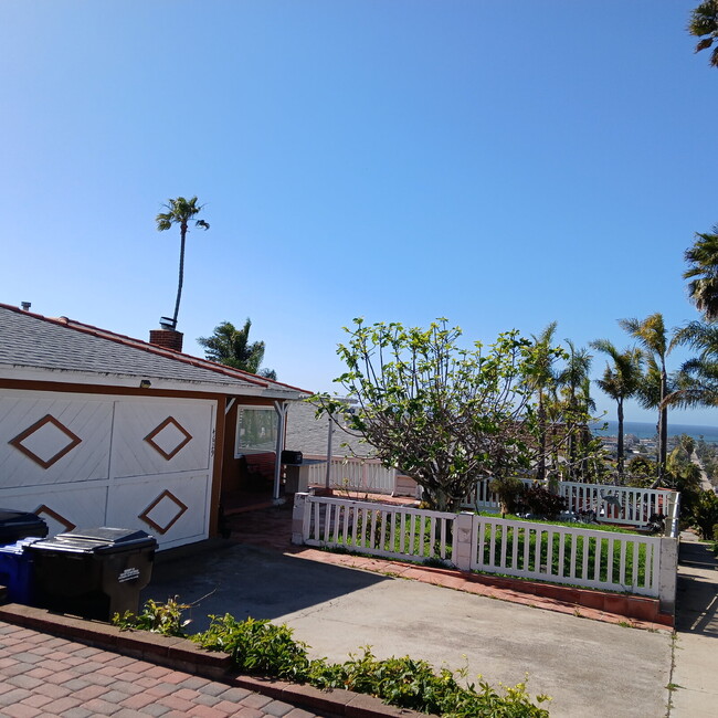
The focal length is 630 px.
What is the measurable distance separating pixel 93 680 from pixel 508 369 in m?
7.71

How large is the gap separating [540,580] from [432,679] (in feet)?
16.5

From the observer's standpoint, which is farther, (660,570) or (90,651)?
(660,570)

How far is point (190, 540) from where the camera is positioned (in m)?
9.96

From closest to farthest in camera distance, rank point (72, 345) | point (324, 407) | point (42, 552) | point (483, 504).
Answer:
point (42, 552) → point (72, 345) → point (324, 407) → point (483, 504)

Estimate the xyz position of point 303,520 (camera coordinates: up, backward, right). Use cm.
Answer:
(-263, -1030, -91)

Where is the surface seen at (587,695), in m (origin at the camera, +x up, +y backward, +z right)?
(-2.67, -5.04, 1.81)

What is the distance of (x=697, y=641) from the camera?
7.14 m

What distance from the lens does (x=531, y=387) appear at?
1142cm

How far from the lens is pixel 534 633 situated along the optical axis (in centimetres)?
669

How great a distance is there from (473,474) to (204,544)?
4.46 meters

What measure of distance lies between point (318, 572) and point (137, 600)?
3664mm

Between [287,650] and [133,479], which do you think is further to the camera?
[133,479]

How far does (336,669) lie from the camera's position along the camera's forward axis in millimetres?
4293

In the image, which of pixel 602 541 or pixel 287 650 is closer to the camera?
pixel 287 650

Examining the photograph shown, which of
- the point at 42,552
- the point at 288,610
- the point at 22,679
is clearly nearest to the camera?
the point at 22,679

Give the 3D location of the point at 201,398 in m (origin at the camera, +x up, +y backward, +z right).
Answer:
(-0.62, -10.00, -2.48)

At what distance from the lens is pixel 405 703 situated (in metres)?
3.92

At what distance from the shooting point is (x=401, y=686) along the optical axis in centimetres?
401

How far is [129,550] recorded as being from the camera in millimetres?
5227

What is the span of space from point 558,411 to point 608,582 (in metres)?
13.5

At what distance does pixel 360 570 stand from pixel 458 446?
9.07 ft

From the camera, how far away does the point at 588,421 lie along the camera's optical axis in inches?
512
